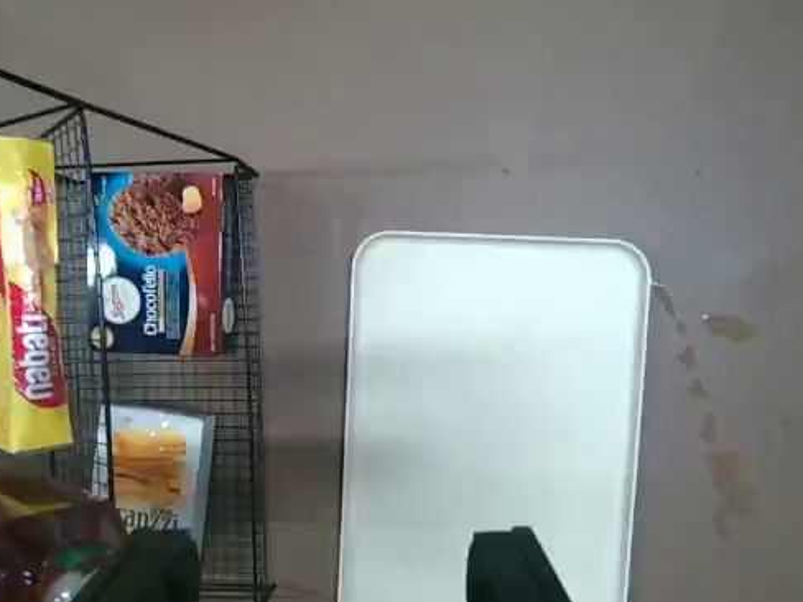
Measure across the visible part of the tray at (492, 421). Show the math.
Physical span ≈ 27.3 cm
Edges: (344, 433), (639, 445)
Span in the image = √((639 − 344)² + (445 − 433)²) = 295 px
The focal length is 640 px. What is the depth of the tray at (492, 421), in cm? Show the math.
Distance from the camera = focal length × physical span ÷ span in the image = 640 × 27.3 ÷ 295 = 59.2 cm
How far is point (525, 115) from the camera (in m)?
0.575
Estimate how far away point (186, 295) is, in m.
0.547
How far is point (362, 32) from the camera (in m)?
0.582
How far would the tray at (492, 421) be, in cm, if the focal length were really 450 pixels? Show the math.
Distance from the camera = focal length × physical span ÷ span in the image = 450 × 27.3 ÷ 295 = 41.6 cm
